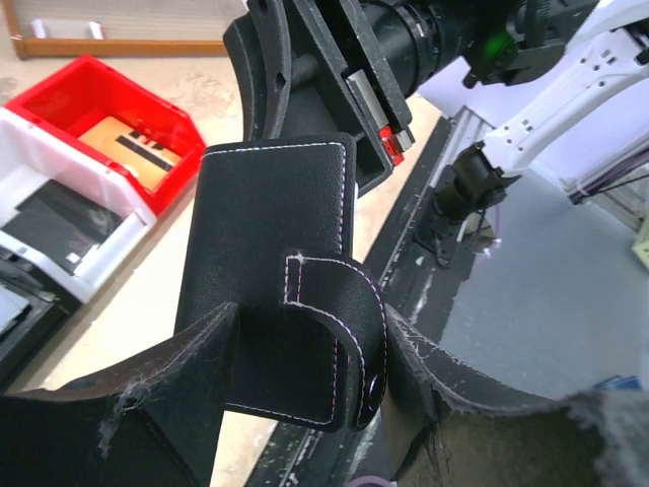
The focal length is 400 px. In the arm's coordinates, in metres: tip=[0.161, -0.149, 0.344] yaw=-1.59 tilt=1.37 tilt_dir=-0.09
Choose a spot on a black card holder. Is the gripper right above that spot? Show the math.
Black card holder: pixel (269, 249)
Where the gripper would land: (307, 313)
Error right in the picture ~ -0.017 m
Error up in the picture ~ 0.021 m
Picture right, in the arm's axes = (cos(yaw), sin(yaw)) = (cos(-1.59), sin(-1.59)) = (-0.019, -1.000)
Picture up, in the arm's axes = (-sin(yaw), cos(yaw)) = (1.000, -0.019)
Move = error right * picture right + error up * picture up = -0.017 * (-0.019, -1.000) + 0.021 * (1.000, -0.019) = (0.021, 0.017) m
Target = tip + move = (0.161, -0.149) + (0.021, 0.017) = (0.182, -0.132) m
Distance to move = sqrt(0.021**2 + 0.017**2) = 0.027 m
Lined up (within 0.02 m)? 0.027 >= 0.02, so no
